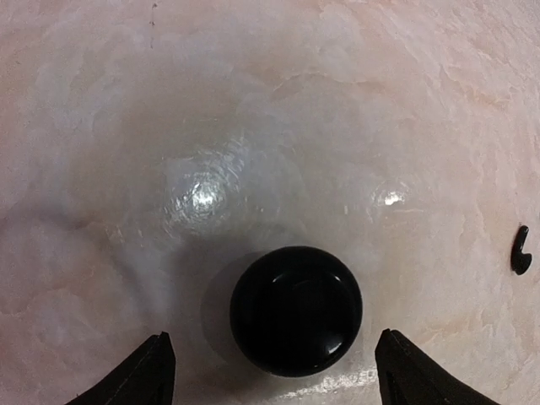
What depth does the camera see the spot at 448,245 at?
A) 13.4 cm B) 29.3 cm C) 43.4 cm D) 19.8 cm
A) 13.4 cm
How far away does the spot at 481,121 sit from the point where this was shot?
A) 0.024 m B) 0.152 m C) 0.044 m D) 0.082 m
B) 0.152 m
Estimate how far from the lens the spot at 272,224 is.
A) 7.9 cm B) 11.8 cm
B) 11.8 cm
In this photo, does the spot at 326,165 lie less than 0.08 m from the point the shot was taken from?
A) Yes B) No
B) No
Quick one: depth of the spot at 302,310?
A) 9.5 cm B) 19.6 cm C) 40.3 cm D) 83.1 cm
A) 9.5 cm
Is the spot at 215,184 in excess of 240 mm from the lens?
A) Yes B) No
B) No
